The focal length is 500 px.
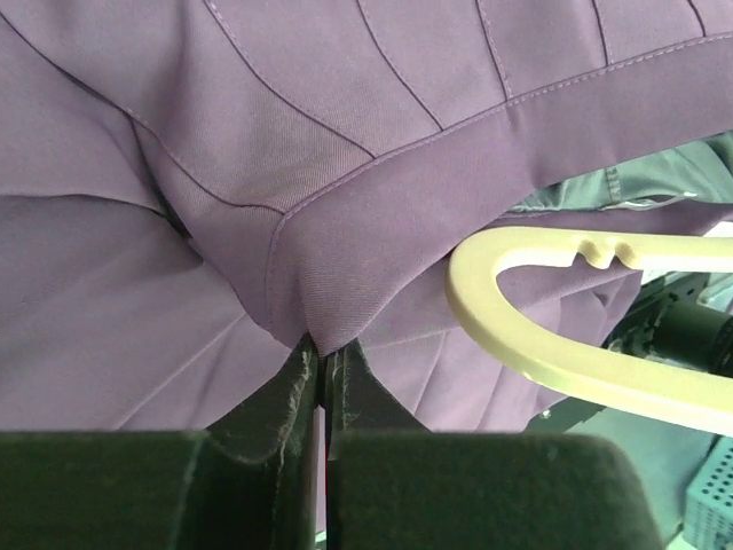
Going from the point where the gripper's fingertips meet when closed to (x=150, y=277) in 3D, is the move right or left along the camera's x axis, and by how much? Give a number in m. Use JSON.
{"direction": "left", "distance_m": 0.076}

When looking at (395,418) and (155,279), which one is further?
(155,279)

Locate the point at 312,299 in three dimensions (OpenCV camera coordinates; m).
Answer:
(-0.015, 0.007, 0.133)

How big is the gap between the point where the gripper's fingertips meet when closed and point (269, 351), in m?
0.080

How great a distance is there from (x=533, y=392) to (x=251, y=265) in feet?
0.841

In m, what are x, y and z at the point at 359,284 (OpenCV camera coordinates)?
(-0.002, 0.003, 0.134)

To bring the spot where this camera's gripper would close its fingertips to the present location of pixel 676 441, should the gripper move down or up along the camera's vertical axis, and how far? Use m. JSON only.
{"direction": "down", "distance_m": 0.216}

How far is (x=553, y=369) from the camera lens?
0.125 meters

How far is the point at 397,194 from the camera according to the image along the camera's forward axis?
0.153 meters

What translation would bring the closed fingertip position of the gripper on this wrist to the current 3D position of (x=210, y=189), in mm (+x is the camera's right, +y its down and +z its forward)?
(-40, -48, 12)

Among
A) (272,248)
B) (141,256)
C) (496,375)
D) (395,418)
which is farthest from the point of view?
(496,375)

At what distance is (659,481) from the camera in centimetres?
71.7

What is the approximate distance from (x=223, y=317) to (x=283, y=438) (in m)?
0.138

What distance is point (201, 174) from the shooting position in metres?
0.162

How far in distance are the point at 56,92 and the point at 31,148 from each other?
21 millimetres

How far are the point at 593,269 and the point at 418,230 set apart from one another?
0.075 metres

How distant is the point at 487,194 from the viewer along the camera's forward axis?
6.58 inches

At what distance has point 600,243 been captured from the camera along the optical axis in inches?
6.82

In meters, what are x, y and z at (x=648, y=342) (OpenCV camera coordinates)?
(0.288, 0.069, 0.508)

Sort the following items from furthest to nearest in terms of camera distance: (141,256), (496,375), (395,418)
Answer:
(496,375), (141,256), (395,418)

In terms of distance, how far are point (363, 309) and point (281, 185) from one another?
51 millimetres

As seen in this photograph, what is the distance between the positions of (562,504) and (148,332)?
7.74 inches

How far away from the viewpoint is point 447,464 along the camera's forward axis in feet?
0.107

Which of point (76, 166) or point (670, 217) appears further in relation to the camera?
point (670, 217)

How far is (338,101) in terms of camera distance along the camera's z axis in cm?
16.5

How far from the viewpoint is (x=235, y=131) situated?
162 millimetres

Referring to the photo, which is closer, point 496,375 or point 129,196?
point 129,196
